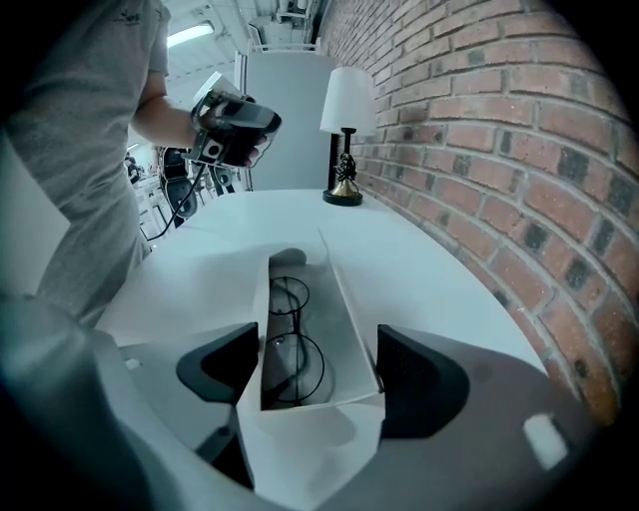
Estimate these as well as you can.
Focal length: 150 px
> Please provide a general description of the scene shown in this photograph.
The wide-angle view shows a white table beside a brick wall, with an open white box containing a pair of thin-framed glasses positioned between two dark gripper fingers. A lamp with a white shade stands at the far end of the table. On the left, a person in a grey shirt holds a dark device with a cable attached.
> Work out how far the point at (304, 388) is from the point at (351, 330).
~6.9 centimeters
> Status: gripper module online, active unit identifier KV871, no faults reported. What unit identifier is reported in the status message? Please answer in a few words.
KV871
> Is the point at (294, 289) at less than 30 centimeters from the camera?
yes
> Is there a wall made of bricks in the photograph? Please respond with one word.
Yes
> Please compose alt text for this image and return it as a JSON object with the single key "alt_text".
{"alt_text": "Wide-angle view past a gripper of a white table holding an open box with glasses inside and a lamp, beside a brick wall, with a person standing on the left."}
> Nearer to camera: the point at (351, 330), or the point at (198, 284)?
the point at (351, 330)
